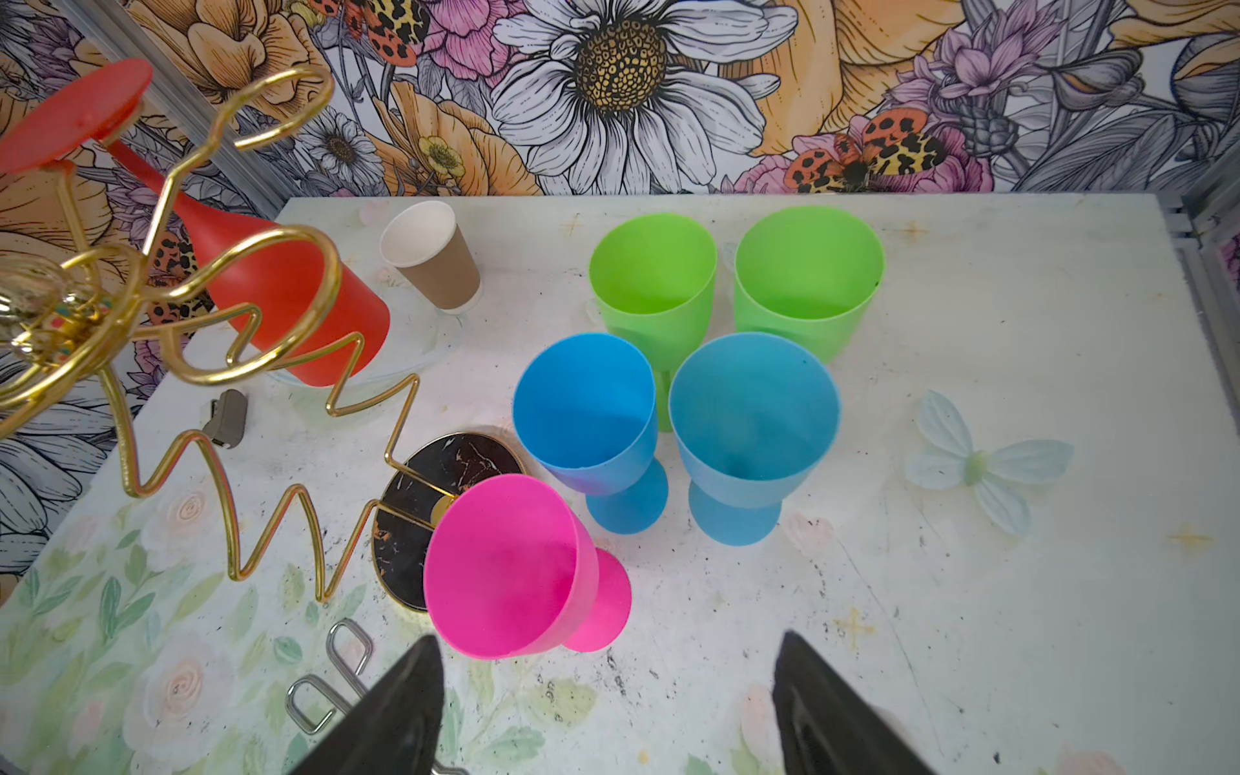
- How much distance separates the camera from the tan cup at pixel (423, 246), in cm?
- Close to 48.3 cm.
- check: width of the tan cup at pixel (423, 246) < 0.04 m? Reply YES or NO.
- NO.
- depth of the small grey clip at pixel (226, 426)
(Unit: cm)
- That's 50.0 cm.
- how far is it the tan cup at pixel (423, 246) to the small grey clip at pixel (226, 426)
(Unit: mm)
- I'd say 301 mm.
